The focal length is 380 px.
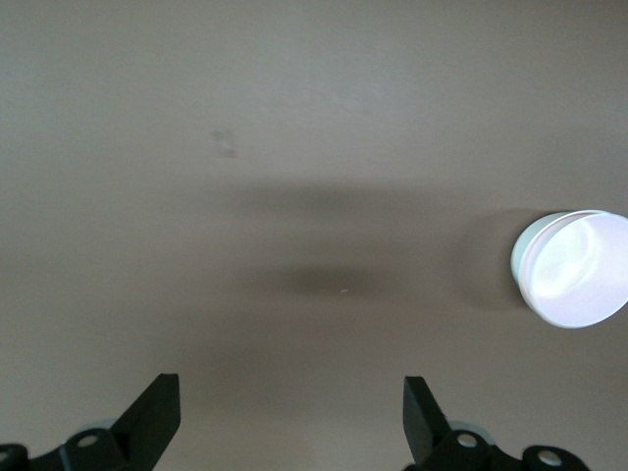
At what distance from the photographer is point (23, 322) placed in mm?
468

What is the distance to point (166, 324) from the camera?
1.524ft

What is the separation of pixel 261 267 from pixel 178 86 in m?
0.211

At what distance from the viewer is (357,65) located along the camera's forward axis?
1.244 feet

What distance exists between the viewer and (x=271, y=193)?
41.7 centimetres

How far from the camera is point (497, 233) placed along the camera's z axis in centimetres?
42.5

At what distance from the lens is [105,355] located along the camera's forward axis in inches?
18.85

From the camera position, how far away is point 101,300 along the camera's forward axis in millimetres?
457

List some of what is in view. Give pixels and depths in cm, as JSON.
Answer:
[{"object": "white bowl", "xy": [522, 257], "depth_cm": 40.7}, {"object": "pink bowl", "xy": [578, 276], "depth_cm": 42.6}]

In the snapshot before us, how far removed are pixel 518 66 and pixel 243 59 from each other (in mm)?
275

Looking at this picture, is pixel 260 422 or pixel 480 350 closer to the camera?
pixel 480 350

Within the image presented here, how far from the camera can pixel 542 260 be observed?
0.423 meters

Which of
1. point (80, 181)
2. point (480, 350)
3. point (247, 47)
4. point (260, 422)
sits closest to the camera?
point (247, 47)

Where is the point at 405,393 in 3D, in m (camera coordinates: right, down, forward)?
(0.033, 0.058, 0.142)

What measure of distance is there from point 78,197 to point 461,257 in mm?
438

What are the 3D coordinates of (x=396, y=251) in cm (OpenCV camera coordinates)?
(9.1, 1.4, 43.3)

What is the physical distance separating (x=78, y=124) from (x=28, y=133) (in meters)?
0.056

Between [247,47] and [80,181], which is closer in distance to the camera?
[247,47]
